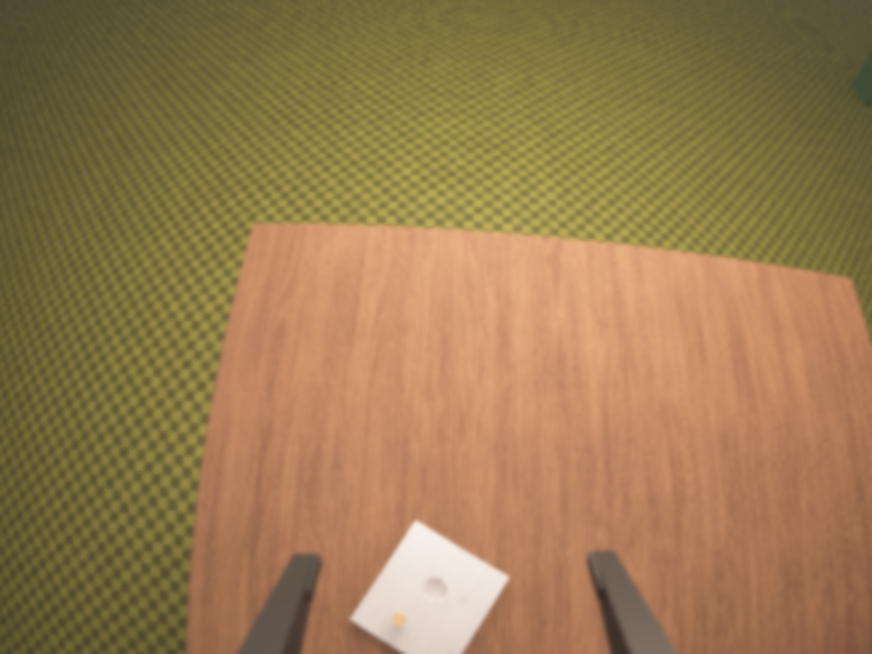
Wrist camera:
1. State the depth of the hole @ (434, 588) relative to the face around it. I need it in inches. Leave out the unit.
0.2
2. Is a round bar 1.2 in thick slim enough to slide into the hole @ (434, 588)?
no
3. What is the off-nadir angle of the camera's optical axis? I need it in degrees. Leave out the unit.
26
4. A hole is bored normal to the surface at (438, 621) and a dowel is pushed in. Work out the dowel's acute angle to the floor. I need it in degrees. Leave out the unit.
90
